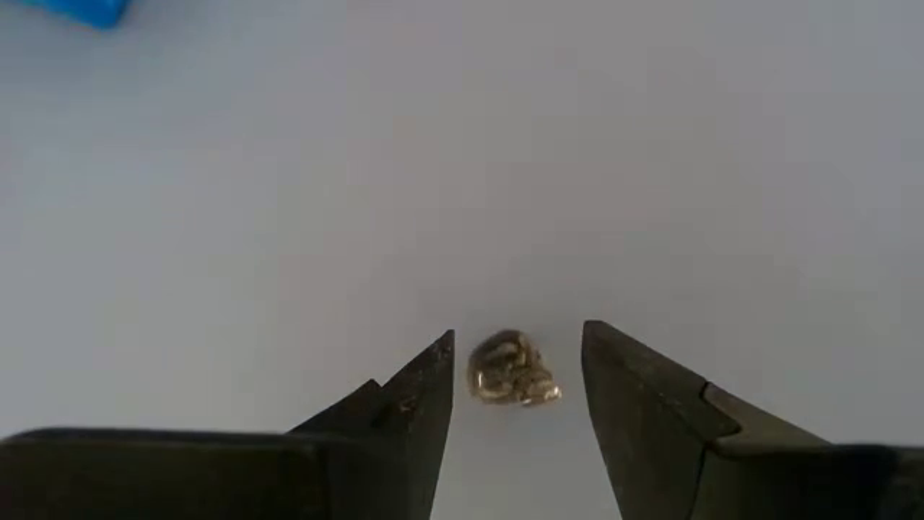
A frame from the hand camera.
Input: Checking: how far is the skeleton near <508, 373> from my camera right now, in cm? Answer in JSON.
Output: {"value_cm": 13.4}
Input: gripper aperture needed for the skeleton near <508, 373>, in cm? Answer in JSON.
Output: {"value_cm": 2.2}
